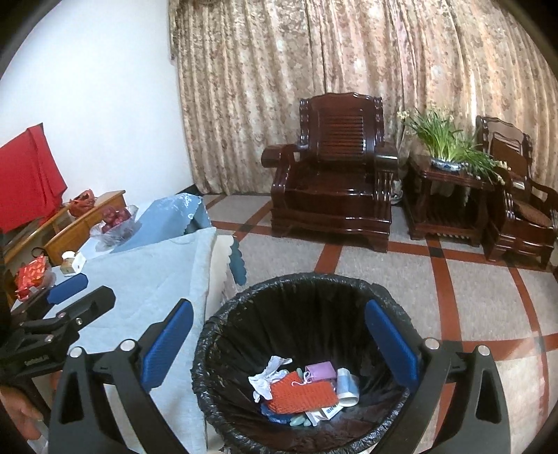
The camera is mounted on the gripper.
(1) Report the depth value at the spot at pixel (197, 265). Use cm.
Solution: Close to 47.7 centimetres.
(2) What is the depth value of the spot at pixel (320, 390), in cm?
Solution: The camera is 36.6 centimetres from the spot at pixel (320, 390).
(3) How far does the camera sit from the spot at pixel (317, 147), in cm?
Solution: Its depth is about 167.4 centimetres.
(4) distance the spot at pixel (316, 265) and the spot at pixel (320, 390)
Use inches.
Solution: 35.5 inches or so.
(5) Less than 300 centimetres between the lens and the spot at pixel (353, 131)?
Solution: yes
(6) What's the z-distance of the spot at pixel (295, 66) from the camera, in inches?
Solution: Around 59.2 inches.
